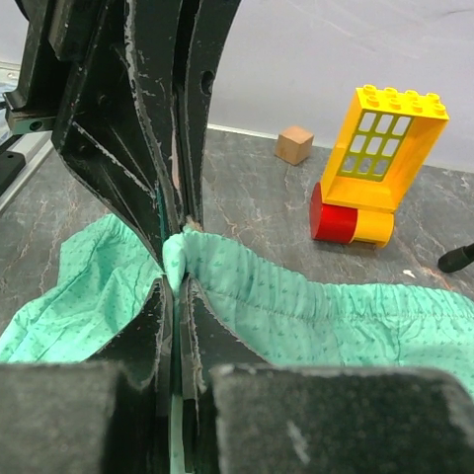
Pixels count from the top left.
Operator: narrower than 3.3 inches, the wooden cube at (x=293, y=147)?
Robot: yes
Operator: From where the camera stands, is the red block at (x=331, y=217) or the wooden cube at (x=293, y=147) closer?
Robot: It looks like the red block is nearer.
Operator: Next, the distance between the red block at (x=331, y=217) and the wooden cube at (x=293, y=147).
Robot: Somewhere around 5.0 inches.
